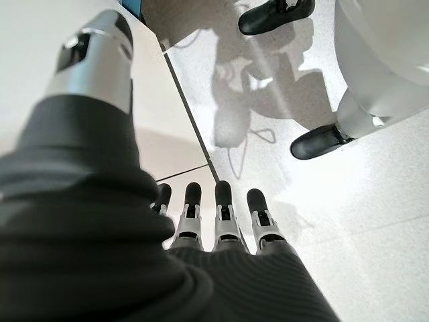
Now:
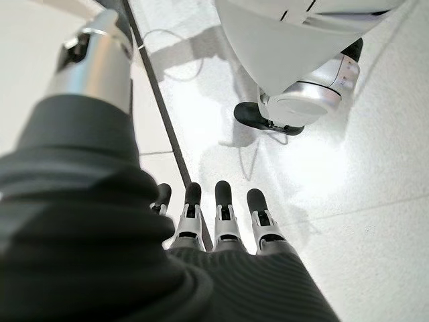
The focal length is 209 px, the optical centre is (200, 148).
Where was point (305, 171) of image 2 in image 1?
[356, 178]
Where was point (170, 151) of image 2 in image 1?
[206, 164]
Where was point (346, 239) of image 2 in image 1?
[406, 249]
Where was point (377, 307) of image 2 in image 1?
out of view
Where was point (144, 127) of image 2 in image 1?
[183, 141]
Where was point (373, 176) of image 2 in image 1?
out of view
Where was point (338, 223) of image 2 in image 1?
[396, 232]
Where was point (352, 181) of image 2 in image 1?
[410, 186]
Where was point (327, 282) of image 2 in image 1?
[387, 296]
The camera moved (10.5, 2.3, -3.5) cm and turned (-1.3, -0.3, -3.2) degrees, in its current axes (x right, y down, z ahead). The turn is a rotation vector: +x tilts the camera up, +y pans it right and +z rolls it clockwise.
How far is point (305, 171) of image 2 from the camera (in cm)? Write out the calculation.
In image 1: (356, 178)
Lens distortion: too large to triangulate
Estimated depth ≈ 57.8 cm
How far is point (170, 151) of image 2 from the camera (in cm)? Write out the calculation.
In image 1: (206, 164)
Lens distortion: small
Without the rotation = (206, 164) rotated by (1.3, 0.3, 3.2) degrees = (206, 160)
Disparity in x = 206 - 170 = 36 px
Pixels from centre = 206 - 200 = 6 px
Depth = (focal length · move right - pixels from centre · move ahead) / disparity = (209 · 10.5 - 6 · (-3.5)) / 36 = (2194.5 - (-21)) / 36 = 2215.5 / 36 = 61.5 cm
